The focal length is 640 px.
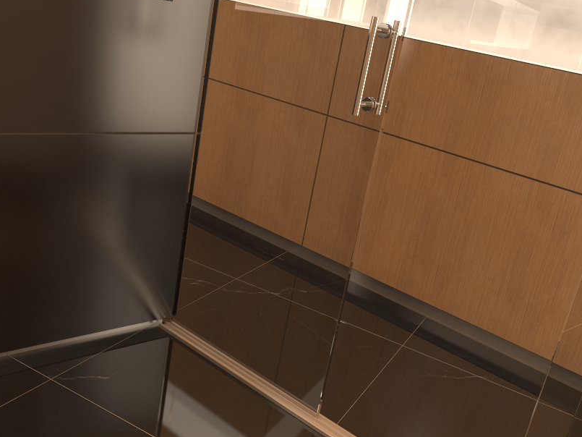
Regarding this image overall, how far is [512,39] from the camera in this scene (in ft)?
9.90

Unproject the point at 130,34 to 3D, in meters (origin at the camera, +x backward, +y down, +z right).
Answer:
(-2.37, -0.68, -0.59)

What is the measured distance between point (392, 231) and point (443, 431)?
1.25m

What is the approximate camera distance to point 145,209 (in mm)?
2694

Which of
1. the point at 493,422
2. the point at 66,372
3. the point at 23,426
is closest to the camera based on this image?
the point at 23,426

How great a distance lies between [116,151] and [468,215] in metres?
1.79

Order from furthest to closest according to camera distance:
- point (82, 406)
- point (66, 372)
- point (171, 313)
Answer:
point (171, 313) > point (66, 372) > point (82, 406)

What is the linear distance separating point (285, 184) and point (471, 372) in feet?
4.65

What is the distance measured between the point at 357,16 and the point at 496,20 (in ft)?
4.01

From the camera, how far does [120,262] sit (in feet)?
8.89

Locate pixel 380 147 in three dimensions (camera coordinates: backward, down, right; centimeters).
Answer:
(-355, -40, 50)

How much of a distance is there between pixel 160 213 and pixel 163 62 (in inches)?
25.2

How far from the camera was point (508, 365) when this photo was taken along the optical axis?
128 inches

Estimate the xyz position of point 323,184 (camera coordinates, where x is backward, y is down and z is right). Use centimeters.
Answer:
(-233, -12, 12)

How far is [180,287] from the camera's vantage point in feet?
9.58

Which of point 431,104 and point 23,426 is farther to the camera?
point 431,104

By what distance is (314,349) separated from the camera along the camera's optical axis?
2.47 meters

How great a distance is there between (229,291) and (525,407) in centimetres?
144

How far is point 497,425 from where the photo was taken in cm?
272

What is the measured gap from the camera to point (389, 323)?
344 cm

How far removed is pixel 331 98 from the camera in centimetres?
225

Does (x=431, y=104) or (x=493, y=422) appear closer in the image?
(x=493, y=422)

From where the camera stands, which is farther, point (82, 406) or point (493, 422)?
point (493, 422)
